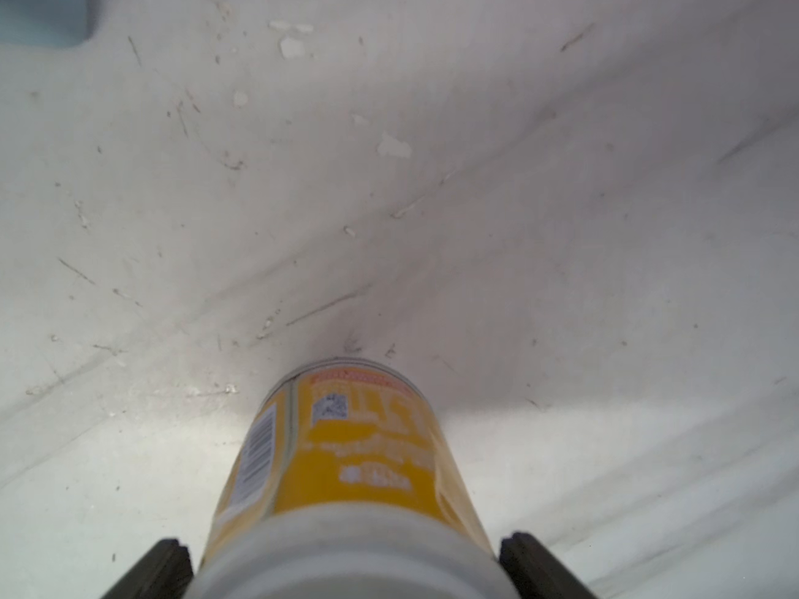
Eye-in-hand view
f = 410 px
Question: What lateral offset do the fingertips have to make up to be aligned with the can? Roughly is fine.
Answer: 1 millimeter right or so.

